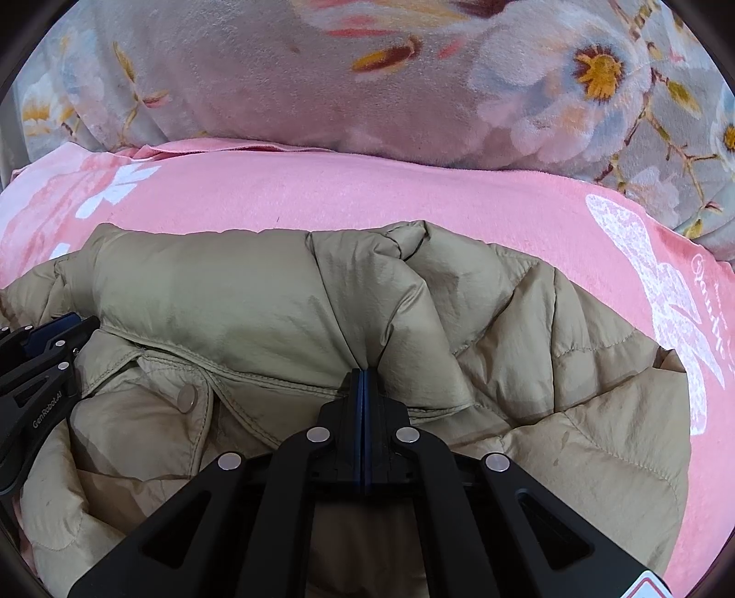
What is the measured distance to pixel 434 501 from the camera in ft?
0.163

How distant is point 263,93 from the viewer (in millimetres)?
192

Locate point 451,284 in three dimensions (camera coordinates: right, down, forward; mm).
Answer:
(32, -9, 106)

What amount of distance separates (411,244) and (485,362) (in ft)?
0.176

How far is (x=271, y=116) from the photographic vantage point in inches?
8.69

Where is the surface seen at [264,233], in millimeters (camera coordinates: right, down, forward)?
(-49, -35, 125)

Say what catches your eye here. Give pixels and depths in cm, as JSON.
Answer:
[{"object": "pink blanket", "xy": [367, 193], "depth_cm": 19.4}]

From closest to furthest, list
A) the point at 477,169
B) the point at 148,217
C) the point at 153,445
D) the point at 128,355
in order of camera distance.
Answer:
the point at 153,445 < the point at 128,355 < the point at 148,217 < the point at 477,169

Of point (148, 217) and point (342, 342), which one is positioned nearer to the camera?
point (342, 342)

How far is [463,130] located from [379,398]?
0.809 ft

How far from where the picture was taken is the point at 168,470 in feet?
0.226

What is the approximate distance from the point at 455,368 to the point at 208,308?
0.096 m

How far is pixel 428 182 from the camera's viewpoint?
0.219 metres

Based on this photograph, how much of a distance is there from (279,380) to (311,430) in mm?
34

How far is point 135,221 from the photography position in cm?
17.2

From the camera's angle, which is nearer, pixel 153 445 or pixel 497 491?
pixel 497 491

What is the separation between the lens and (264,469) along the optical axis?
0.216ft

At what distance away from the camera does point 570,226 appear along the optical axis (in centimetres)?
20.1
